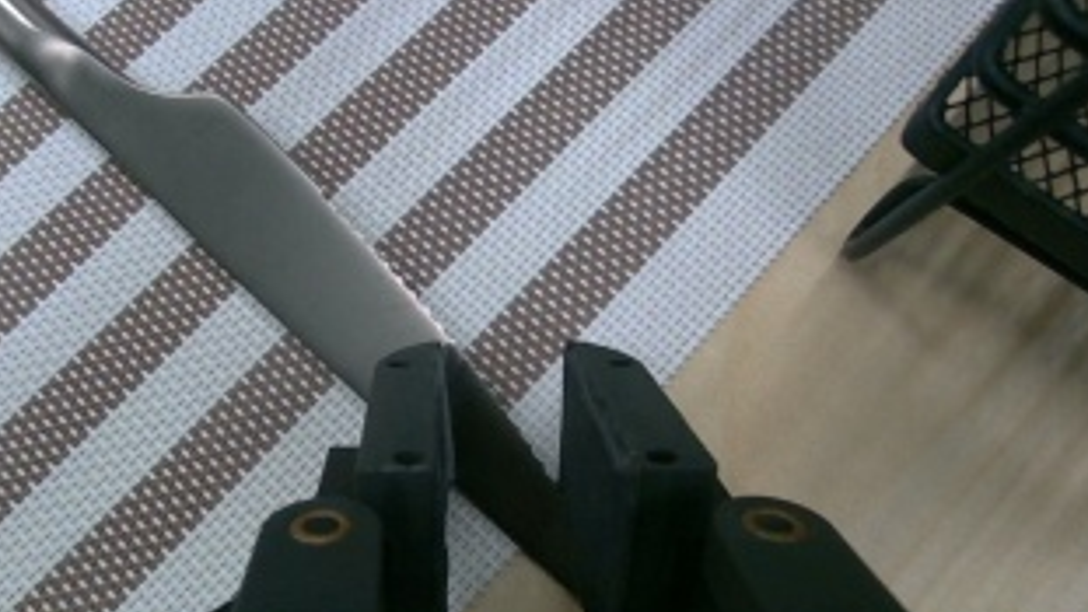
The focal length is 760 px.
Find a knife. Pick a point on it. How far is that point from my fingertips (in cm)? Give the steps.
Where the fingertips would meet: pixel (510, 408), depth ≈ 11.4 cm
Knife: pixel (215, 201), depth ≈ 11.8 cm
Forward = object depth - fingertip depth = 11.8 - 11.4 = 0.4 cm
Right of the fingertips ≈ -4.6 cm
Down from the fingertips ≈ -3.2 cm
Straight-line distance = √(forward² + right² + down²) = √(0.4² + (-4.6)² + (-3.2)²) = 5.6 cm
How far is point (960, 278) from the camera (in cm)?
11.8
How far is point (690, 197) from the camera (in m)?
0.12
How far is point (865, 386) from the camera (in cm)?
11.5
